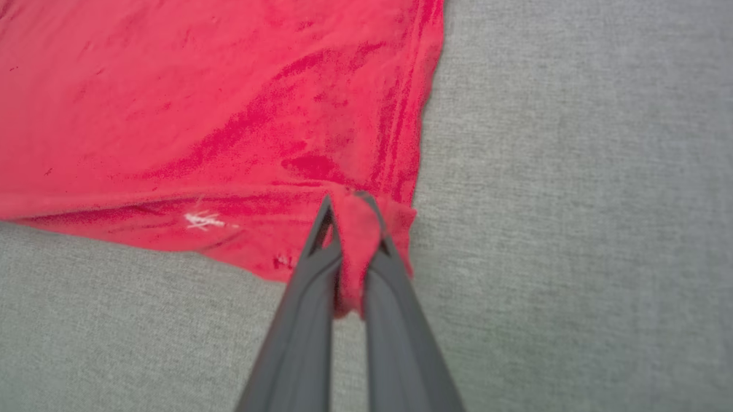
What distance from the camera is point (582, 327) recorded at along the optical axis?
142mm

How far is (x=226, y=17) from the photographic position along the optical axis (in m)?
0.224

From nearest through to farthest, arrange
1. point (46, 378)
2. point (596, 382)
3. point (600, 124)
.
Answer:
point (596, 382) < point (600, 124) < point (46, 378)

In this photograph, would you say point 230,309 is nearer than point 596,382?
No

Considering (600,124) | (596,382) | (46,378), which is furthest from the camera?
(46,378)

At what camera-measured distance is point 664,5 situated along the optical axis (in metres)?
0.177

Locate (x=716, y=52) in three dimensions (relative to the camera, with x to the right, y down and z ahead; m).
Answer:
(0.164, -0.071, 0.164)

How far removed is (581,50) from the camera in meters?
0.175

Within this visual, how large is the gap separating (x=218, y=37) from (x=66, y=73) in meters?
0.129

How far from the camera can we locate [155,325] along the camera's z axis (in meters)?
0.175

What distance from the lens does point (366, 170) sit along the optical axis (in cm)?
16.8

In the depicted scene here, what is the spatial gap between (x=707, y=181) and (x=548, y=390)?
0.106 metres

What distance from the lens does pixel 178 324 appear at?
17.3 centimetres

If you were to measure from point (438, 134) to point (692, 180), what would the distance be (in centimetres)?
10.5

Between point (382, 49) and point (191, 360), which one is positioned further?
point (382, 49)

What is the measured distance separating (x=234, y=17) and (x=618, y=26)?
0.724ft

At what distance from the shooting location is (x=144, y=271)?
0.183m

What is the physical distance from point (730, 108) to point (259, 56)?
0.233m

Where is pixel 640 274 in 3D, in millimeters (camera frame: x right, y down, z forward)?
(105, 26, 143)

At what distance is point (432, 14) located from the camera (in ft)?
0.636

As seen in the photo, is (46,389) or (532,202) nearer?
(532,202)

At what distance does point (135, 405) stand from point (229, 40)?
210mm

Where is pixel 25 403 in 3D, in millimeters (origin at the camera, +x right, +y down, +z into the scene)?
(-188, 110, 183)
